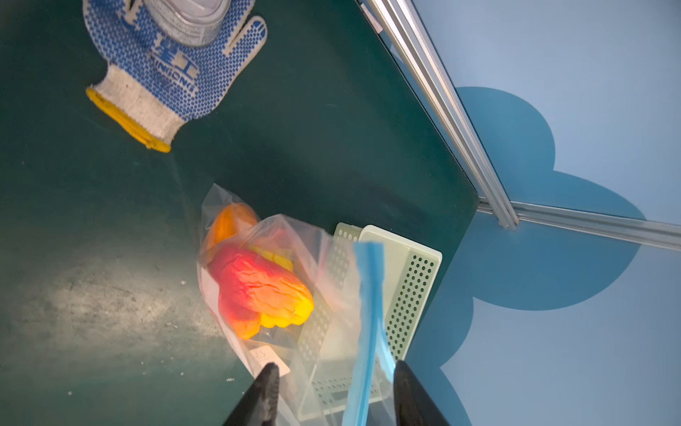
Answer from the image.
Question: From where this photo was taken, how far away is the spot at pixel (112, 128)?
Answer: approx. 250mm

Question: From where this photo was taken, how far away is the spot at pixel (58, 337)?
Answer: approx. 271mm

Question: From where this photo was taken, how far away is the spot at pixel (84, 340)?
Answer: approx. 284mm

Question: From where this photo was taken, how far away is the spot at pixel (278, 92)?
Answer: approx. 326mm

